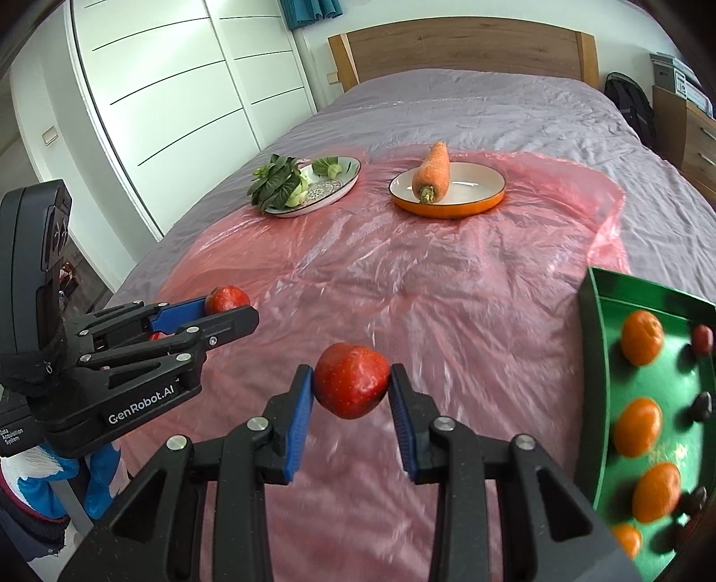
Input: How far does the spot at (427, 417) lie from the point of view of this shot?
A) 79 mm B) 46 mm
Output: A
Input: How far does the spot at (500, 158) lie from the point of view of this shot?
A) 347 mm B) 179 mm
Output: A
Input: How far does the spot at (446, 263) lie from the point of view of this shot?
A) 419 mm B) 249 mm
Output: B
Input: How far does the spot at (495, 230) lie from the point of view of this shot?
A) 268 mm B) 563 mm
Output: A
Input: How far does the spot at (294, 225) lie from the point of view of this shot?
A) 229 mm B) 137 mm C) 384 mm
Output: C
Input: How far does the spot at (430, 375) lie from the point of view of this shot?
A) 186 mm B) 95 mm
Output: A
